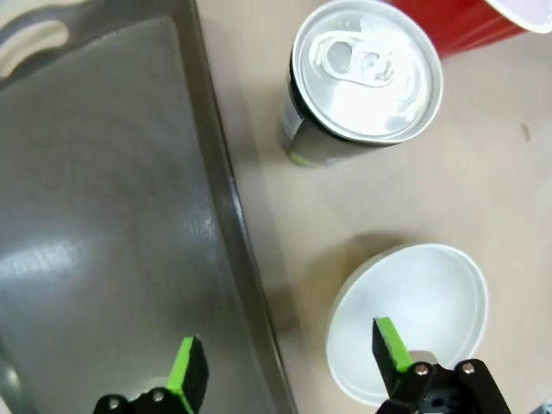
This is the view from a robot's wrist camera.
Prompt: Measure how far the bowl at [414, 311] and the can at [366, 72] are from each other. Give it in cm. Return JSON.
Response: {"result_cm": 19.4}

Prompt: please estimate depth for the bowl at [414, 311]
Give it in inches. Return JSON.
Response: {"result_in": 8.5}

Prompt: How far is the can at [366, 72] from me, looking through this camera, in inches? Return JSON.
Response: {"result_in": 3.3}

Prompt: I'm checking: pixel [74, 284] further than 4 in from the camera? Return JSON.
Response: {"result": true}

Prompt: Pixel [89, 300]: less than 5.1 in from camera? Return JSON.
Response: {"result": false}

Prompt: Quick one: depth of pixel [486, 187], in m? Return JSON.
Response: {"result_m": 0.211}

